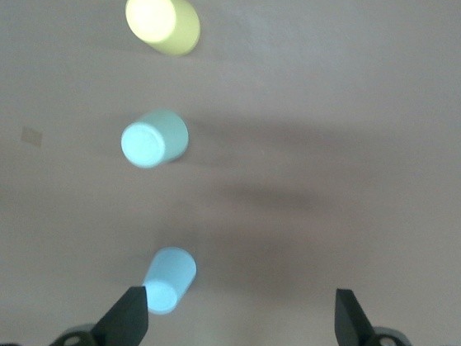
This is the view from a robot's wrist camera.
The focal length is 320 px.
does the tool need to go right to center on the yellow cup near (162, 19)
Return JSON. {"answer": false}
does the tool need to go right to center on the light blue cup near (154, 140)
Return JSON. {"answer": false}
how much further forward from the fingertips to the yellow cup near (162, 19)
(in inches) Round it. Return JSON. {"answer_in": 9}
